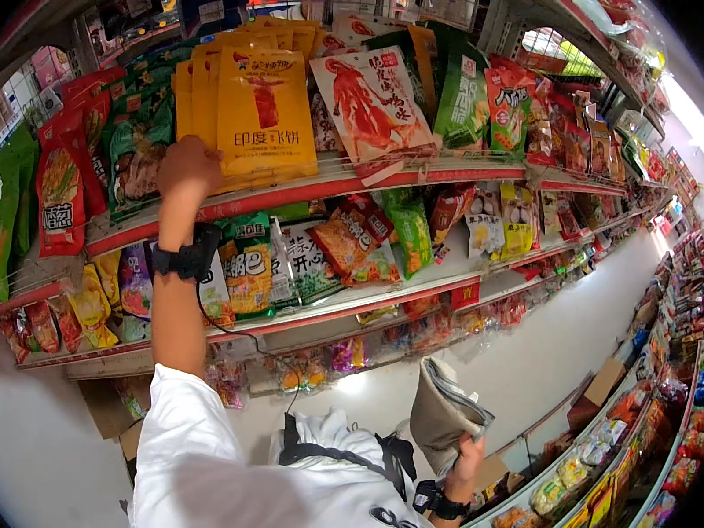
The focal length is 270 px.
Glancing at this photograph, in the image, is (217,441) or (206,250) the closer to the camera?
(217,441)

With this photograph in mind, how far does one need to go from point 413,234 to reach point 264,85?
44.1cm

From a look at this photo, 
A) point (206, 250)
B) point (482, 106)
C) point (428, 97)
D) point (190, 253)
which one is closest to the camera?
point (190, 253)

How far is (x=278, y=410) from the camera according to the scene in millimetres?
1166

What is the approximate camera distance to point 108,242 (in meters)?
0.283

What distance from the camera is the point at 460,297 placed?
0.961 m

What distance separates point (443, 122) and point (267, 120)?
0.287 meters

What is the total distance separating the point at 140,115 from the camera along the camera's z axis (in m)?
0.303

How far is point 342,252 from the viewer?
620 mm

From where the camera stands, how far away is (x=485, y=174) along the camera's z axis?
475mm

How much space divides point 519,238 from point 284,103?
0.748m

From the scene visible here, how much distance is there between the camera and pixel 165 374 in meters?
0.230

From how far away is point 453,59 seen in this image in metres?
0.334

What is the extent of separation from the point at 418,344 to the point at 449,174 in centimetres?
96.4

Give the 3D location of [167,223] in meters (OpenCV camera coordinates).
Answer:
(-0.183, -0.042, 0.223)

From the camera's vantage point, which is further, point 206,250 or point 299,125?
point 299,125

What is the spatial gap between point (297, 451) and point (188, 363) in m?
0.268

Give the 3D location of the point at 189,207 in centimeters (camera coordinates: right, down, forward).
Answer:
(-15.9, -5.7, 22.9)

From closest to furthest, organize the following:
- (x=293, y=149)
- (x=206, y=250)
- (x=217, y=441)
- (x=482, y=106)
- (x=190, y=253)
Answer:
1. (x=217, y=441)
2. (x=190, y=253)
3. (x=206, y=250)
4. (x=293, y=149)
5. (x=482, y=106)

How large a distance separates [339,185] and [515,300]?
146.3cm

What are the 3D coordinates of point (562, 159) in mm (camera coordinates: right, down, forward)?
(631, -311, 581)

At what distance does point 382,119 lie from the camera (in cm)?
37.0
